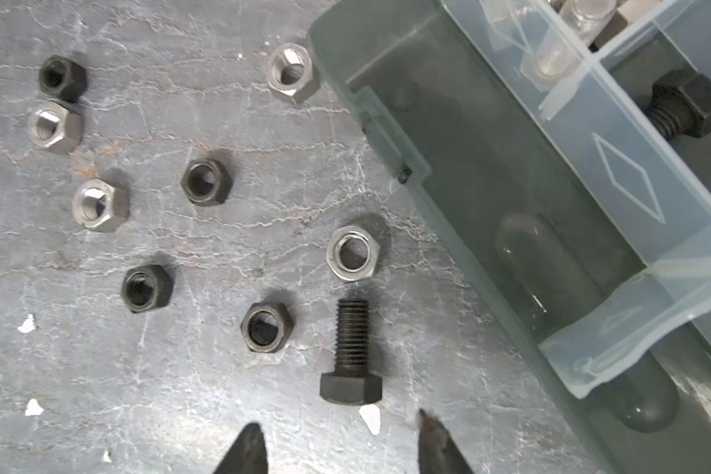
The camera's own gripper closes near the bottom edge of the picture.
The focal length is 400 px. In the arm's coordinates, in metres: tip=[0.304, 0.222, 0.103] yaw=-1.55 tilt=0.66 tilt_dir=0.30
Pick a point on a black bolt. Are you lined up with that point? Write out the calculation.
Black bolt: pixel (351, 386)
Going straight down, the gripper lands at: (372, 380)
Offset right in the image ≈ -0.008 m
Offset up in the image ≈ -0.001 m
Image right, in the arm's axes = (cos(yaw), sin(yaw)) = (cos(-1.55), sin(-1.55)) = (0.021, -1.000)
Image up, in the arm's axes = (-sin(yaw), cos(yaw)) = (1.000, 0.021)
Move = offset right × image right + offset up × image up = -0.008 × (0.021, -1.000) + (-0.001) × (1.000, 0.021) = (-0.001, 0.008) m
Target = tip + move = (0.304, 0.222) + (-0.001, 0.008) = (0.303, 0.230) m
Length of the move = √((-0.001)² + 0.008²) = 0.008 m
Lined up (within 0.02 m)? 0.008 < 0.02, so yes
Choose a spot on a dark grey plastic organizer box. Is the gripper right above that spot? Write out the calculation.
Dark grey plastic organizer box: pixel (679, 276)
Going straight down, the gripper lands at: (372, 380)
Offset right in the image ≈ 0.107 m
Offset up in the image ≈ 0.038 m
Image right, in the arm's axes = (cos(yaw), sin(yaw)) = (cos(-1.55), sin(-1.55)) = (0.021, -1.000)
Image up, in the arm's axes = (-sin(yaw), cos(yaw)) = (1.000, 0.021)
Move = offset right × image right + offset up × image up = 0.107 × (0.021, -1.000) + 0.038 × (1.000, 0.021) = (0.040, -0.106) m
Target = tip + move = (0.304, 0.222) + (0.040, -0.106) = (0.344, 0.116) m
Length of the move = √(0.040² + (-0.106)²) = 0.113 m
Lined up (within 0.02 m)? 0.113 ≥ 0.02, so no
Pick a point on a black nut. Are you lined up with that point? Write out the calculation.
Black nut: pixel (61, 73)
Going straight down, the gripper lands at: (372, 380)
Offset right in the image ≈ -0.174 m
Offset up in the image ≈ 0.150 m
Image right, in the arm's axes = (cos(yaw), sin(yaw)) = (cos(-1.55), sin(-1.55)) = (0.021, -1.000)
Image up, in the arm's axes = (-sin(yaw), cos(yaw)) = (1.000, 0.021)
Move = offset right × image right + offset up × image up = -0.174 × (0.021, -1.000) + 0.150 × (1.000, 0.021) = (0.146, 0.177) m
Target = tip + move = (0.304, 0.222) + (0.146, 0.177) = (0.450, 0.399) m
Length of the move = √(0.146² + 0.177²) = 0.229 m
Lined up (within 0.02 m)? 0.229 ≥ 0.02, so no
